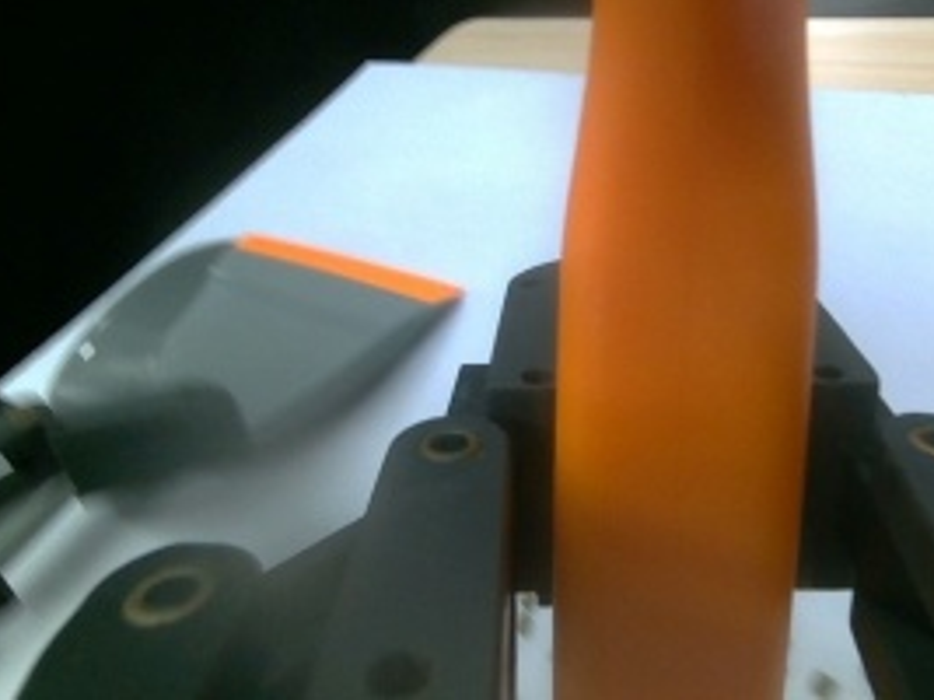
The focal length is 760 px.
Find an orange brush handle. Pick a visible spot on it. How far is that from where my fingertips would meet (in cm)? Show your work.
Where the fingertips would meet: at (638, 337), depth: about 11.2 cm
Orange brush handle: at (690, 260), depth: about 6.7 cm
Ahead = object depth - fingertip depth = 6.7 - 11.2 = -4.5 cm
Right of the fingertips: about 0.1 cm
Down from the fingertips: about -1.0 cm
Straight-line distance = sqrt(ahead^2 + right^2 + down^2) = sqrt((-4.5)^2 + 0.1^2 + (-1.0)^2) = 4.6 cm
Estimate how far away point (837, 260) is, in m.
0.296
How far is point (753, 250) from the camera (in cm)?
6.8
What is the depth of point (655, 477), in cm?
7.2
